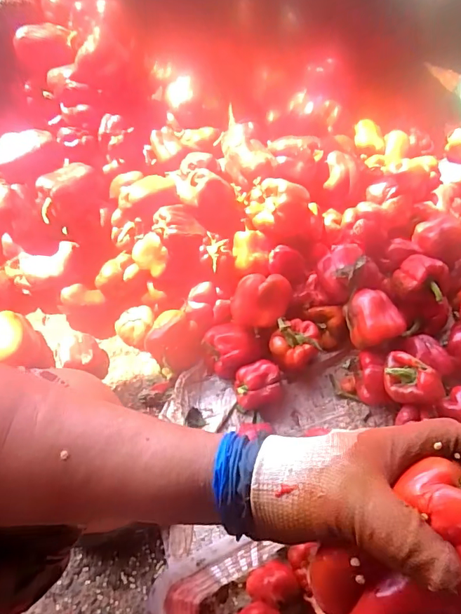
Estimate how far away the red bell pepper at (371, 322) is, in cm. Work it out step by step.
Edges: (345, 319), (405, 320)
Physical span: about 10.9 cm
Apparent span = sqrt((405 - 345)^2 + (320 - 319)^2) = 60 px
Focal length: about 450 px
Distance from the camera = focal length * physical span / apparent span = 450 * 10.9 / 60 = 81.8 cm
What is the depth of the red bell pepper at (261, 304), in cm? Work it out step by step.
Edges: (230, 301), (291, 301)
Physical span: about 11.2 cm
Apparent span = 291 - 230 = 61 px
Distance from the camera = focal length * physical span / apparent span = 450 * 11.2 / 61 = 82.6 cm
